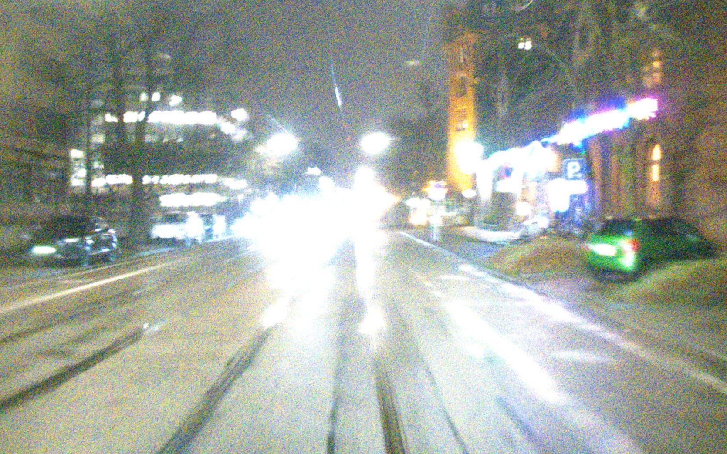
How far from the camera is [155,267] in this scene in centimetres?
2075

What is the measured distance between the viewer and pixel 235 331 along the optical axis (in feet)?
31.9

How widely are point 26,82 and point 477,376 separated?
4863 centimetres

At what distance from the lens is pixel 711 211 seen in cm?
2301

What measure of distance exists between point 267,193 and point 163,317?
2441 inches

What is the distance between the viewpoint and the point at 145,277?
17404 millimetres

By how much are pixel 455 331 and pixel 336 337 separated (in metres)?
1.69

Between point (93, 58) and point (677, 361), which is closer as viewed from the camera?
point (677, 361)

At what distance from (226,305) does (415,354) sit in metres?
5.31

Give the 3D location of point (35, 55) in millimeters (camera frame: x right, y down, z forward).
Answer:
(-22791, -11414, 48960)

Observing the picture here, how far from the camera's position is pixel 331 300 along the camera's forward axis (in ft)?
43.5

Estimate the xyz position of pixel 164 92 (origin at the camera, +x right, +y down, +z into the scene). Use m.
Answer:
(-8.94, -5.77, 31.63)

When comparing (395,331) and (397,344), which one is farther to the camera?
(395,331)

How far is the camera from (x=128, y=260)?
26.4 metres

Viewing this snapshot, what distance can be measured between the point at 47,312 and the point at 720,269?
11.4 metres

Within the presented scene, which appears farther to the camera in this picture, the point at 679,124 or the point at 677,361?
the point at 679,124

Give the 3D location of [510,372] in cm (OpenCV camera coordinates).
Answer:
(154, 145, 736)

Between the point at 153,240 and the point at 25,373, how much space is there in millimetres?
28312

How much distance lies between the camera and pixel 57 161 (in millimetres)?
52616

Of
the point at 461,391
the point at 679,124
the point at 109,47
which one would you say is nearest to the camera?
the point at 461,391

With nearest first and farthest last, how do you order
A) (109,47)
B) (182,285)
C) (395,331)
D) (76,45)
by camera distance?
1. (395,331)
2. (182,285)
3. (76,45)
4. (109,47)

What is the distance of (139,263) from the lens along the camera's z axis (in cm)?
2468

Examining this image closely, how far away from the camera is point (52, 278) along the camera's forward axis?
743 inches
